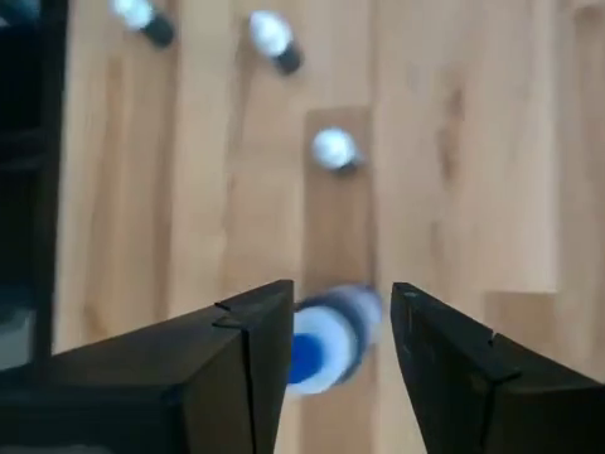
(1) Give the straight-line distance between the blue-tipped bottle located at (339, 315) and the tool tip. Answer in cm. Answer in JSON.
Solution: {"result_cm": 4}
